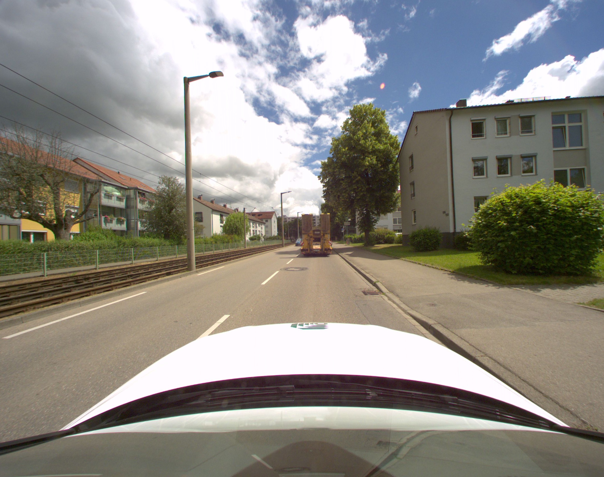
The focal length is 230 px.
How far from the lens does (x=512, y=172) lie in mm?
14888

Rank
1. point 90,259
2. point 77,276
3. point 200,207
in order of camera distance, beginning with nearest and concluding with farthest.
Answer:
point 77,276 → point 90,259 → point 200,207

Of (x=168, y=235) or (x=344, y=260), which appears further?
(x=168, y=235)

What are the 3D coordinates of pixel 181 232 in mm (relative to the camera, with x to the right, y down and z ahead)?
(-13928, -556, 25314)

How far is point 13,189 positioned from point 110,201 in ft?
43.2

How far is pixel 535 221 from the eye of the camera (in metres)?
6.31

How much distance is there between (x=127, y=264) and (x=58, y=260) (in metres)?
3.27

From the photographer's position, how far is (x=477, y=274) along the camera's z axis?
684 centimetres

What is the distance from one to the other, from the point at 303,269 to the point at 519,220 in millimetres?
7886

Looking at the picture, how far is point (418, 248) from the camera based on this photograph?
1562cm

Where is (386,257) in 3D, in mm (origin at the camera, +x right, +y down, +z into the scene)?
(4945, 1271, 13946)

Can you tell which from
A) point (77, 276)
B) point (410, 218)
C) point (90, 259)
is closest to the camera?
point (77, 276)

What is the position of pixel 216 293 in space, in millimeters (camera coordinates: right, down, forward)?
(-2518, 1562, 6353)

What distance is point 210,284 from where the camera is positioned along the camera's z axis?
25.5 ft

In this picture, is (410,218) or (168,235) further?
(168,235)

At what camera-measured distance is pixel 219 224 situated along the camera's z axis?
175 feet

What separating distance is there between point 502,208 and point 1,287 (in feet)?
57.7

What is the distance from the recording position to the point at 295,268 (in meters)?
11.4

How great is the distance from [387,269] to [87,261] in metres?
19.1

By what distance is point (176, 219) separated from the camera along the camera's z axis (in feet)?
78.0

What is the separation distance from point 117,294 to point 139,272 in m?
7.44

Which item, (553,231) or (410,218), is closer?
(553,231)

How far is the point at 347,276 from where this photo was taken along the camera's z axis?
29.0 ft
